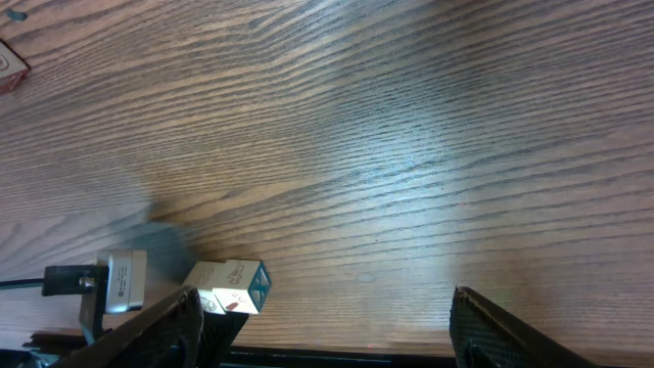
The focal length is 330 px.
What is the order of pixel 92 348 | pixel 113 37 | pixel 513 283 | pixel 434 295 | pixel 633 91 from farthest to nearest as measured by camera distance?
pixel 434 295 > pixel 513 283 > pixel 113 37 > pixel 633 91 > pixel 92 348

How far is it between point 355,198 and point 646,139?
14.0 cm

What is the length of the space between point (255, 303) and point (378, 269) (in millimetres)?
97

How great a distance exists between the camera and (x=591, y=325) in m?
0.222

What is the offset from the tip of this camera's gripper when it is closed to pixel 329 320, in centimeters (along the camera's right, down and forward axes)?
(0.5, 8.8, 20.0)

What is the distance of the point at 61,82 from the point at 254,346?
300 mm

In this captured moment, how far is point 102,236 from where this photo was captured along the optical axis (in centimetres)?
29.8

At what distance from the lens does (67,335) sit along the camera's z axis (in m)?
0.484

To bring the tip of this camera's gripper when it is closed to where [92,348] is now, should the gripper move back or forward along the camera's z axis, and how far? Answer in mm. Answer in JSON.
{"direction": "back", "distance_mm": 35}

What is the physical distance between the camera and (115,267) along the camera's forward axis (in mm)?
225

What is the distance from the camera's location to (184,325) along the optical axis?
0.275 feet

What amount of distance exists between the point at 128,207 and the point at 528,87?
280 mm

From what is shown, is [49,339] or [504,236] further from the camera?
[49,339]

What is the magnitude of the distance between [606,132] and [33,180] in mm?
389

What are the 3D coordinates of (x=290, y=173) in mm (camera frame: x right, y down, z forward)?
(-20, -6, 204)

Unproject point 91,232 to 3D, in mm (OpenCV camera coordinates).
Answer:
(-212, 45, 299)

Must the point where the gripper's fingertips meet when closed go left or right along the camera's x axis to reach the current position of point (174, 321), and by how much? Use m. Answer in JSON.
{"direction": "left", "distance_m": 0.035}

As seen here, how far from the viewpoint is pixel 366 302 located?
0.869 ft

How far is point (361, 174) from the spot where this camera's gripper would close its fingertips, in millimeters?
107

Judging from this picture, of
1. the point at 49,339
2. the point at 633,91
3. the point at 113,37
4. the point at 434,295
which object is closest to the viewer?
the point at 633,91

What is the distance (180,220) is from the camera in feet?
0.843

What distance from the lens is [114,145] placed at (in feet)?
0.736

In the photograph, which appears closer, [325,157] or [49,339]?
[325,157]

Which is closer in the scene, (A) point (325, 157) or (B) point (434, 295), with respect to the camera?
(A) point (325, 157)

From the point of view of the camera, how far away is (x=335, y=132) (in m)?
0.179

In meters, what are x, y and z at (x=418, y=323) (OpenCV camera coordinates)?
(0.076, 0.114, 0.267)

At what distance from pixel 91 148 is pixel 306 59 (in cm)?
17.5
